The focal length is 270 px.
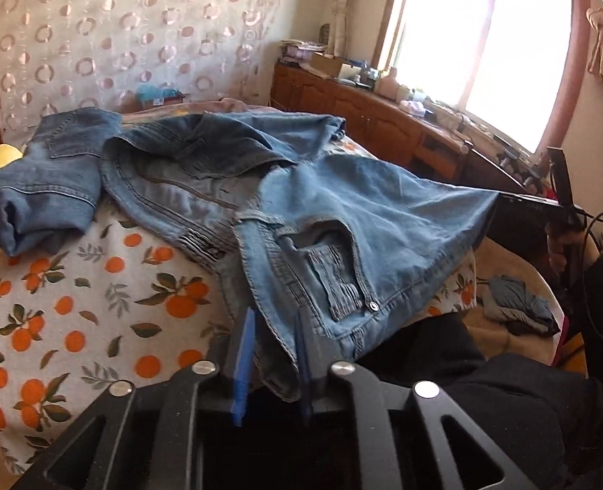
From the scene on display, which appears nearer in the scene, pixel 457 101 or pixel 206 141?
pixel 206 141

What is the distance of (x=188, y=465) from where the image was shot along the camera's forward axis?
39mm

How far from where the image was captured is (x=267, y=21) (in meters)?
1.64

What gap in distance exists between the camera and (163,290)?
0.683ft

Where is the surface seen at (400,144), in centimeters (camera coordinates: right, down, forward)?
(56.9, -56.4, 141.9)

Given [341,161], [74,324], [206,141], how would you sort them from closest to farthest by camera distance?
[74,324] → [206,141] → [341,161]

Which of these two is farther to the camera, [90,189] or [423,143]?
[423,143]

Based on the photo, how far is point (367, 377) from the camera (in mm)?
71

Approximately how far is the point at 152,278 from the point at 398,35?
2.27m

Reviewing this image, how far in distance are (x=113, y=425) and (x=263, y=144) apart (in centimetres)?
38.7

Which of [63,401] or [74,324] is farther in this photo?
[74,324]

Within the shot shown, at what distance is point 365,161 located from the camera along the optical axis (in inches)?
16.33

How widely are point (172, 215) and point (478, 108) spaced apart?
6.258ft

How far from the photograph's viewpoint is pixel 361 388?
6.7 cm

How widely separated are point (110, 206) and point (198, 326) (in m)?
0.19

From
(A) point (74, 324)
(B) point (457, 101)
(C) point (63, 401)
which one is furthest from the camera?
(B) point (457, 101)

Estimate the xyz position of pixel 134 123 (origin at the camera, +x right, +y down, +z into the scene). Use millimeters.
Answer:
(-748, -568, 996)

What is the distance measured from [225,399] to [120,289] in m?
0.18

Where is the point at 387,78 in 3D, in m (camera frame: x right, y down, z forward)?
(0.616, -1.133, 1.564)

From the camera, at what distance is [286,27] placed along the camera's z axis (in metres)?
1.78

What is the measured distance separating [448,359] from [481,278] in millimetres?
526

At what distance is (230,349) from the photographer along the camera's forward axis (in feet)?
0.27

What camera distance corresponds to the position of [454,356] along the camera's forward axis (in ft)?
0.88
